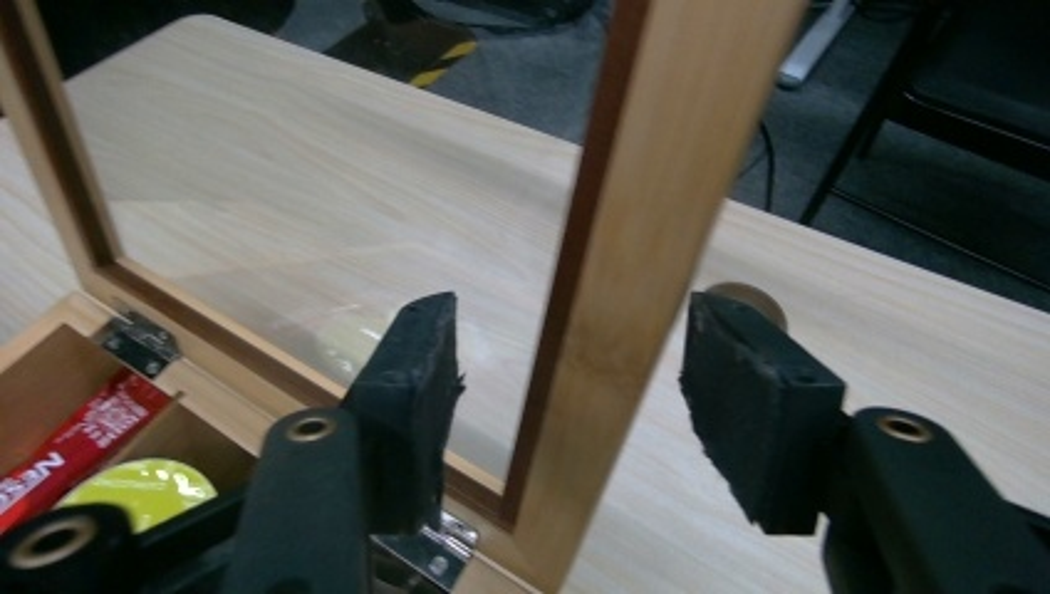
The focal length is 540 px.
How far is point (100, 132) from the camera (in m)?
0.400
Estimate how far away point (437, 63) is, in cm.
151.7
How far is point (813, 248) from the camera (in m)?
0.321
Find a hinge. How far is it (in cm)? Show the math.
Position in the image: (137, 340)
Edges: (128, 365), (152, 325)
Size in pixels = √((152 − 128)² + (365 − 325)²) = 47 px
Physical size ≈ 1.8 cm
Distance = focal length × physical size / size in pixels = 540 × 1.8 / 47 = 20.7 cm
